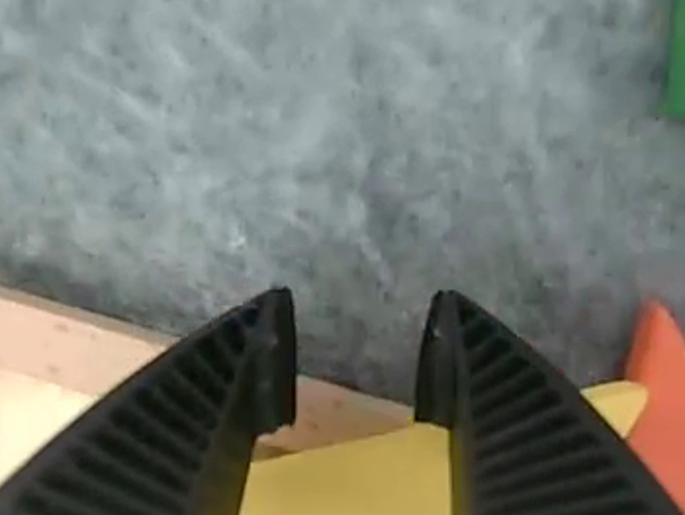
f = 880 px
Q1. What depth does the camera see the spot at pixel (x=251, y=237) at, in centimeters? A rough figure will do.
A1. Roughly 14 cm.

Q2. What depth does the camera see the spot at pixel (x=45, y=296) at, in centimeters? A rough figure will do.
A2. Roughly 14 cm.

Q3. What depth does the camera see the spot at pixel (x=263, y=210) at, in centimeters? A rough figure will do.
A3. Roughly 14 cm.

